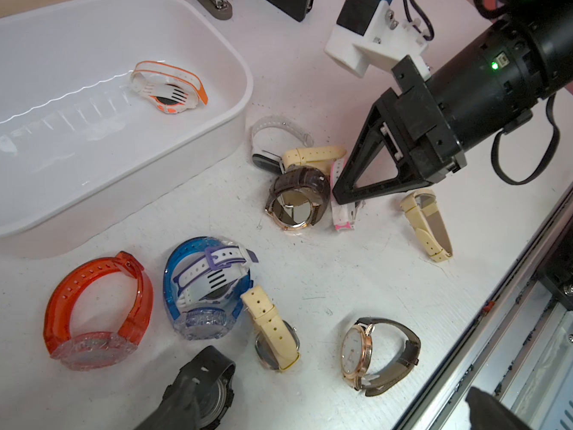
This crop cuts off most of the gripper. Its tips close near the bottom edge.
How far to the side of the end effector does the orange watch at x=91, y=350 lie, in inches?
6.0 inches left
how far till the fingertips are even with the orange watch at x=91, y=350
[inches]
2.9 inches
